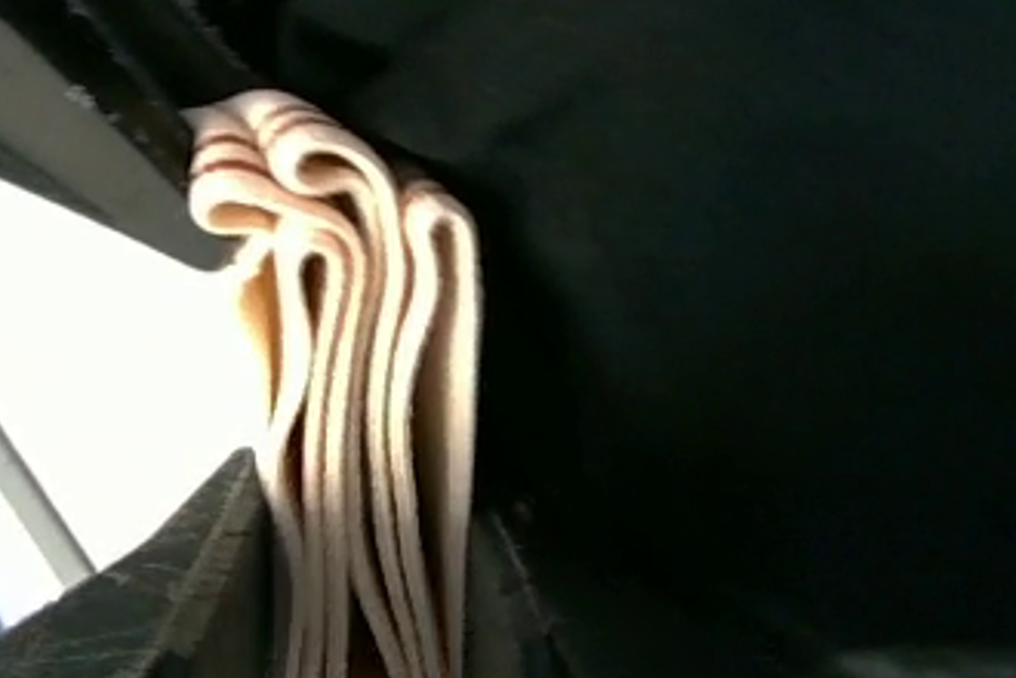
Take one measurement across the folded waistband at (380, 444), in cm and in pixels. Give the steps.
Actual span ≈ 2.3 cm
Edge pixels: (256, 464), (475, 429)
Span in the image = √((475 − 256)² + (464 − 429)²) = 222 px
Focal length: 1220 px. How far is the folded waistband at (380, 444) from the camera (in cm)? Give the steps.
Depth = focal length × actual span ÷ span in the image = 1220 × 2.3 ÷ 222 = 12.6 cm
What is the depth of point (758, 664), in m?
0.081
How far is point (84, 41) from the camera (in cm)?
11.5
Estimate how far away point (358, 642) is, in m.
0.131
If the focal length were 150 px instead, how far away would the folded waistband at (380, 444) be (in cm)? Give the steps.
Depth = focal length × actual span ÷ span in the image = 150 × 2.3 ÷ 222 = 1.6 cm
